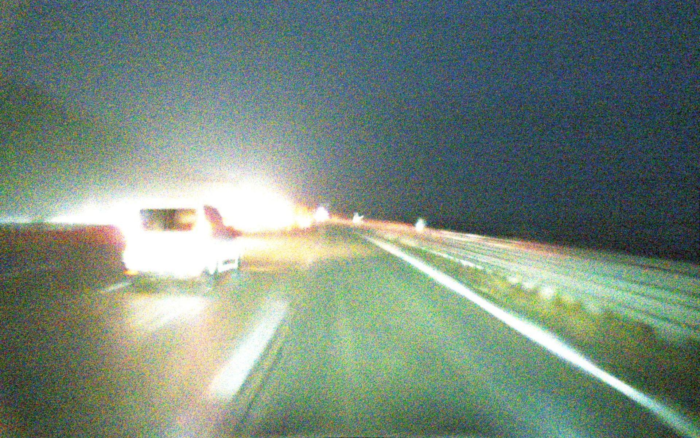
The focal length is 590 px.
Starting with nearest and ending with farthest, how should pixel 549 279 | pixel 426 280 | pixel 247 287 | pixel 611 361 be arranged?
1. pixel 611 361
2. pixel 549 279
3. pixel 247 287
4. pixel 426 280

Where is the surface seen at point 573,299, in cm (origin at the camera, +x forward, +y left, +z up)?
(960, -355, -130)

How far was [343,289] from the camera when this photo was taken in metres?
12.3

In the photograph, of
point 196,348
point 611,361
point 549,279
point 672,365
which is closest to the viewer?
point 672,365

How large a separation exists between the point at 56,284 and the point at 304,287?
547cm

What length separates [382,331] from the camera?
311 inches

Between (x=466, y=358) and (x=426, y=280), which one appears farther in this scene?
(x=426, y=280)

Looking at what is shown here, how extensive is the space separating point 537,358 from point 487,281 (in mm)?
6672

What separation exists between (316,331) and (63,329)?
11.4ft

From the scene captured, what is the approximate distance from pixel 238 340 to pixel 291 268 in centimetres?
975

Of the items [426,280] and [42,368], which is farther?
[426,280]

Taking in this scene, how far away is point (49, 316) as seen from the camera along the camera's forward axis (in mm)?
9037

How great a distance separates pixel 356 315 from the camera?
30.4 ft

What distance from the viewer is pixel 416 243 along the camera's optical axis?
93.2 feet

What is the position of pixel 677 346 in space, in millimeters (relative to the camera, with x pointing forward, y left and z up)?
(6420, -3513, -1358)

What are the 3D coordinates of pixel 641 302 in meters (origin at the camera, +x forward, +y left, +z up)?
(7.32, -3.55, -1.02)

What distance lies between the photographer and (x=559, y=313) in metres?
9.27

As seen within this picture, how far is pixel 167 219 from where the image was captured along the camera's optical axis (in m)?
10.7

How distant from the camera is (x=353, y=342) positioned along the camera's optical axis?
23.9 ft

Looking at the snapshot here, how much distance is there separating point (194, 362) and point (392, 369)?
2080 millimetres

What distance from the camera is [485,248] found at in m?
14.7

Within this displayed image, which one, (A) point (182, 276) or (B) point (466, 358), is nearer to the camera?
(B) point (466, 358)

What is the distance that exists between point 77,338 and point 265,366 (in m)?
2.80
